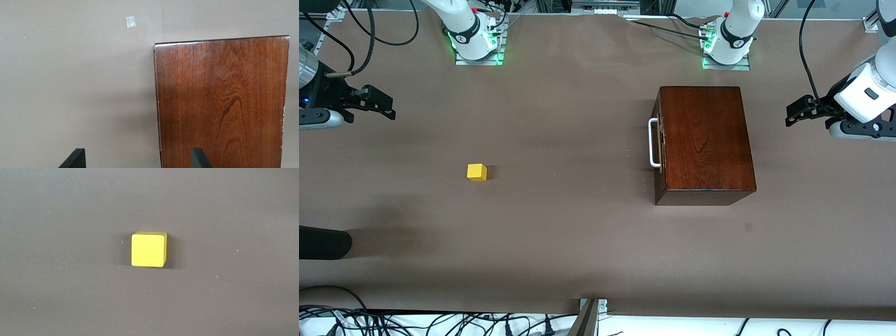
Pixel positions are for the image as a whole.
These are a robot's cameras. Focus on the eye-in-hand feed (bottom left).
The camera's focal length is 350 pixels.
Operator: Please work out how wide the block seen at (x=148, y=250) is. [cm] Round it.
Robot: ~6 cm
Operator: What is the distance between the camera and the block seen at (x=148, y=250) (cm)? Round it.
Robot: ~53 cm
